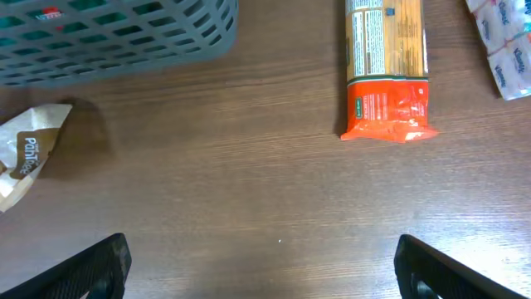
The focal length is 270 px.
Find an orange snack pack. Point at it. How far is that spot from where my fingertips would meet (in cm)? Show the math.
Where the fingertips would meet: pixel (262, 248), depth ~ 9.5 cm
Orange snack pack: pixel (386, 34), depth ~ 29.8 cm
Ahead = object depth - fingertip depth = 29.8 - 9.5 = 20.3 cm
Right of the fingertips ~ 13.7 cm
Down from the fingertips ~ -16.2 cm
Straight-line distance = sqrt(ahead**2 + right**2 + down**2) = sqrt(20.3**2 + 13.7**2 + (-16.2)**2) = 29.4 cm
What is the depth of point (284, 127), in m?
0.338
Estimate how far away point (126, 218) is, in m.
0.362
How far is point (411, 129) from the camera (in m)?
0.289
